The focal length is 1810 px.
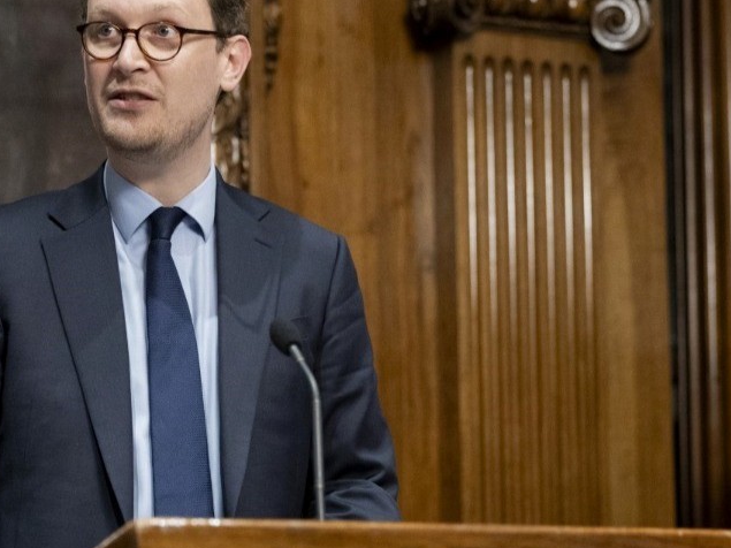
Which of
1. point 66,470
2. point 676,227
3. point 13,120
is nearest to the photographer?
point 66,470

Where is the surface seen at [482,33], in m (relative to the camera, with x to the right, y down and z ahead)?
(0.29, -0.59, 4.44)

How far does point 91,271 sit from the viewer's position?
2384 mm

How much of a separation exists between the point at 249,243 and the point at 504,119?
2.05 m

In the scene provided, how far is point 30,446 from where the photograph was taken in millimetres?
2305

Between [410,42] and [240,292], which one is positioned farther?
[410,42]

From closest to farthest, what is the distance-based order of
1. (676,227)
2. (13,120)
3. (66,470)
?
(66,470)
(13,120)
(676,227)

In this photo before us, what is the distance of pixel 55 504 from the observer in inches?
89.7

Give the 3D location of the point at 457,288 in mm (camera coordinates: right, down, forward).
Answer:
(219, 34, 4311)

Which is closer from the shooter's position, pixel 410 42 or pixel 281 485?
pixel 281 485

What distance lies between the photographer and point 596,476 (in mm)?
4399

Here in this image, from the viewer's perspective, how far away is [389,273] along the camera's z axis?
14.3ft

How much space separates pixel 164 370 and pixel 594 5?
2491 mm

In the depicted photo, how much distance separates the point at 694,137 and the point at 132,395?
8.86ft

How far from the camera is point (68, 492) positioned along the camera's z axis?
2274 mm

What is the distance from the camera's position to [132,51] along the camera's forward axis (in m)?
2.40

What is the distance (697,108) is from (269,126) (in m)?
1.18

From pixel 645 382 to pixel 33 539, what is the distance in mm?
2505

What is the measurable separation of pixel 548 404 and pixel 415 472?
0.37m

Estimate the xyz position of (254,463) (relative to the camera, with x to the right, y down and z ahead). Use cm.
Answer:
(-14, 24, 232)

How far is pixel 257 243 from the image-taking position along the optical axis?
2484 millimetres

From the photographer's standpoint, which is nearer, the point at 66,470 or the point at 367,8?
the point at 66,470

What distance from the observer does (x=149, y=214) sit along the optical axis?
245cm
